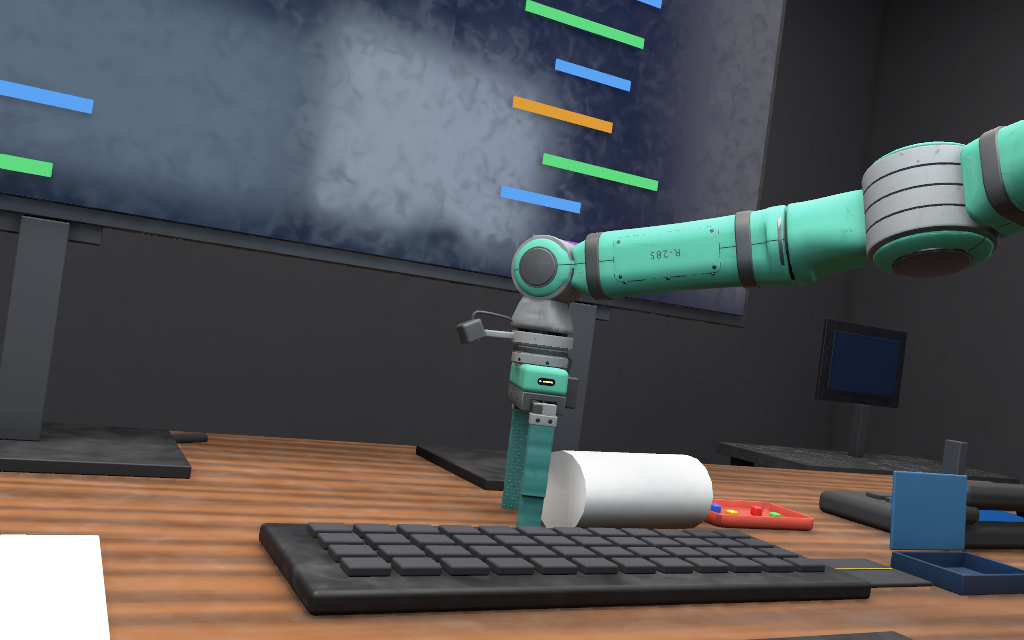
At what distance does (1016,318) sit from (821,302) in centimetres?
97.7

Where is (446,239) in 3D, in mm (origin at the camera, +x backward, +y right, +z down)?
(-1203, -91, -112)

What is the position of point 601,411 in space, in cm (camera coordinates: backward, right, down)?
(-402.3, 41.7, 42.6)

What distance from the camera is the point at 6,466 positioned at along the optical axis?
890 millimetres

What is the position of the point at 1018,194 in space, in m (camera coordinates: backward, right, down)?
(-0.680, 0.399, -0.099)

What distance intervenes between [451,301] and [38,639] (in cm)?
317.6

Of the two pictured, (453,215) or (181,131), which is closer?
(181,131)

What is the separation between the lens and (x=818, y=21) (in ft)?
14.857

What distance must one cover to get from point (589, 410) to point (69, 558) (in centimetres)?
343.4

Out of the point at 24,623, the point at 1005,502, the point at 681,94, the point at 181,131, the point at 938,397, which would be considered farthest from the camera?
the point at 938,397

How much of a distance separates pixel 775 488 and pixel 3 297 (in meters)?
2.608

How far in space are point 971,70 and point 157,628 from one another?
4.646m

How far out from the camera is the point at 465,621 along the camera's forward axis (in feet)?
2.041

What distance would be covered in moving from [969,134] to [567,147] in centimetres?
365.3

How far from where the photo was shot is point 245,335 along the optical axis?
3276mm

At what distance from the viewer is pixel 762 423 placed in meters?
4.479

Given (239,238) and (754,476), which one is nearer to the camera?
(239,238)

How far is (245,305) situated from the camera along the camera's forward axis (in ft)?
10.731

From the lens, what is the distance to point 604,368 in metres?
4.020

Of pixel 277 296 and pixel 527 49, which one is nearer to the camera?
pixel 527 49

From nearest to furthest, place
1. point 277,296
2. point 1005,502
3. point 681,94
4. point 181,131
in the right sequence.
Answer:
point 181,131, point 1005,502, point 681,94, point 277,296

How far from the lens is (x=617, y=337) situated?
404.5cm

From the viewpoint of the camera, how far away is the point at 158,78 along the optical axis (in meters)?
1.027
